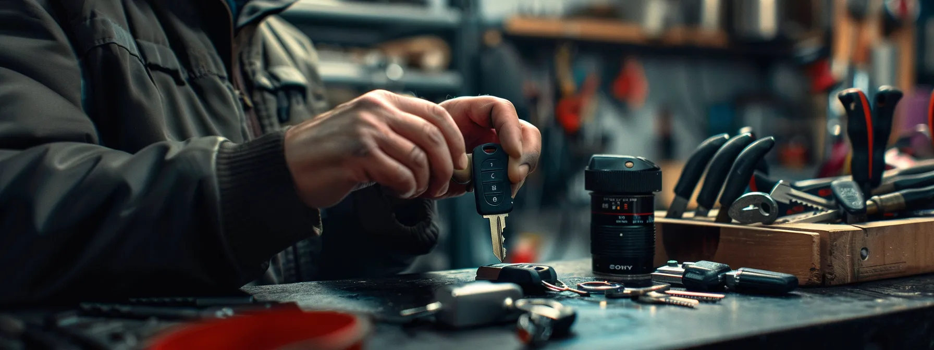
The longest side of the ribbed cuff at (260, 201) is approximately 3.8 inches.
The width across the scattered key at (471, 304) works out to 1.3 inches.
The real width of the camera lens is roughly 2.5 inches.
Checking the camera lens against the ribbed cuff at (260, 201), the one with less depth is the ribbed cuff.
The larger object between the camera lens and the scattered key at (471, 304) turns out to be the camera lens.
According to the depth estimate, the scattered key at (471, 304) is 27.3 inches from the camera.
